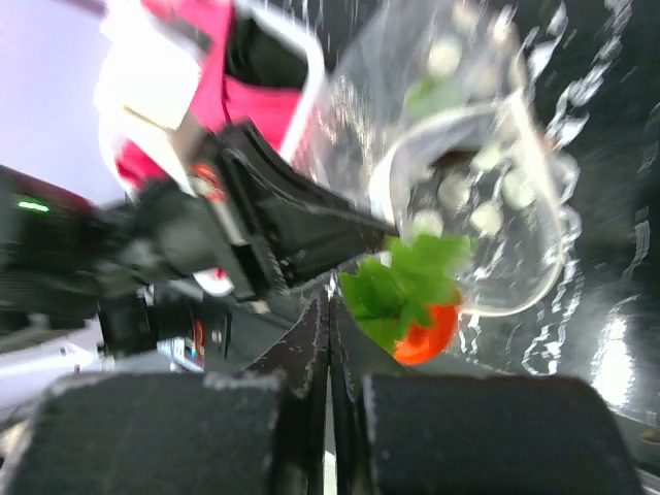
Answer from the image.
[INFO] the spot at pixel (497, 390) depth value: 3.3 cm.
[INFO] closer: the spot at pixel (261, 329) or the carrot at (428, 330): The carrot at (428, 330).
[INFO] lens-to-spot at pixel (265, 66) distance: 36.6 cm.
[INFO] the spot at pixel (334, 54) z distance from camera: 43.2 cm.
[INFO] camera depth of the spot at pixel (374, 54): 39.7 cm.
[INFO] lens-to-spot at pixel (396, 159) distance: 24.1 cm.
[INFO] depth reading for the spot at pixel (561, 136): 30.4 cm.
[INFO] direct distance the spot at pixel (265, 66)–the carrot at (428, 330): 30.3 cm.
